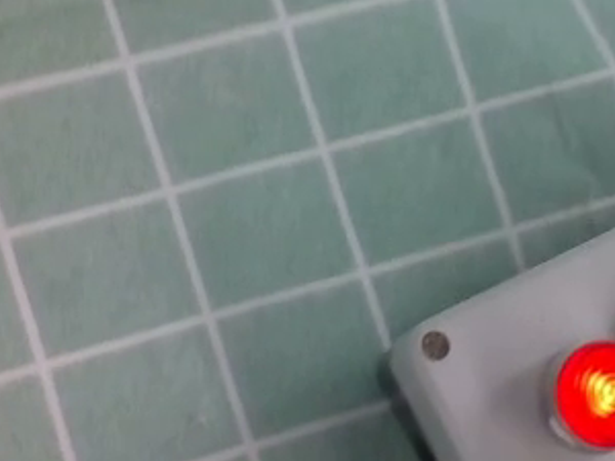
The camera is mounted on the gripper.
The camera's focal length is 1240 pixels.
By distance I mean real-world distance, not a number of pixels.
Input: Next, the distance between the spot at pixel x=271, y=74 and the spot at pixel x=35, y=394.
Output: 11.5 cm
Input: From the camera, how far is the spot at pixel x=351, y=207?
Output: 37.1 cm
Input: How long would a straight line from the spot at pixel x=351, y=207 to the spot at pixel x=566, y=97 be?
Output: 7.7 cm
Input: Depth estimate for the spot at pixel x=566, y=97, please.
Output: 38.4 cm
